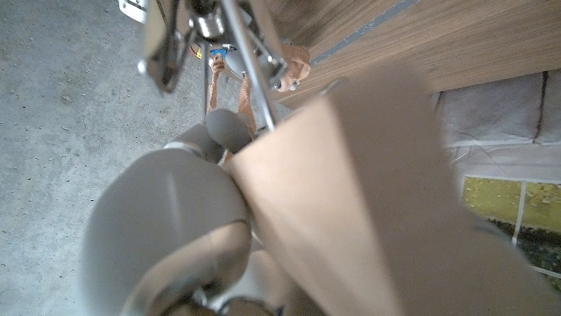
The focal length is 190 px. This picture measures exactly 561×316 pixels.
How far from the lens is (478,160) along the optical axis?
39.0 cm

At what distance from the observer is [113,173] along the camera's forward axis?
67.5cm

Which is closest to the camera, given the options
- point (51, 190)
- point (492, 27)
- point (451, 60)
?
point (492, 27)

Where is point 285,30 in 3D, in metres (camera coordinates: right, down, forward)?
(0.021, -0.283, 0.453)

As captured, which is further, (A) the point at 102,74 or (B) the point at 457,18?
(A) the point at 102,74

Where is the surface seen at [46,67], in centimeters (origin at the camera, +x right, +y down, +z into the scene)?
(-69.2, -26.5, 58.7)

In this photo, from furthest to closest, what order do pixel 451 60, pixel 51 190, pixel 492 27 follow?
pixel 51 190 > pixel 451 60 > pixel 492 27

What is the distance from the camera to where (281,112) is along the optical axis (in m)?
0.93

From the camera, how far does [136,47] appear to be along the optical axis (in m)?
0.69

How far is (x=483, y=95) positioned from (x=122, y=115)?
39.85 inches

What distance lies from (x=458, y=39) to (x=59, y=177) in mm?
1059

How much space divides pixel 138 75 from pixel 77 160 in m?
0.33

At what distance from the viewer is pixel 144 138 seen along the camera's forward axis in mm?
714

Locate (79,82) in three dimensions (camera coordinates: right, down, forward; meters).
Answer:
(-0.629, -0.235, 0.624)

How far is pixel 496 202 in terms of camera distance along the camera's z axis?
35.1cm

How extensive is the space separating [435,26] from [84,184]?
38.93 inches

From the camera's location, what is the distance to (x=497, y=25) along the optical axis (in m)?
0.30

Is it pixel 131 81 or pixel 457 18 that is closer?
pixel 457 18

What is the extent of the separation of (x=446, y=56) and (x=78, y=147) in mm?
1010

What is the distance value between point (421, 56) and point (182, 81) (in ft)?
2.51

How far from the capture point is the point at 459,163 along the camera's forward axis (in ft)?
1.36

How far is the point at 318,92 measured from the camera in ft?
2.27

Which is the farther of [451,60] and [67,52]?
[67,52]
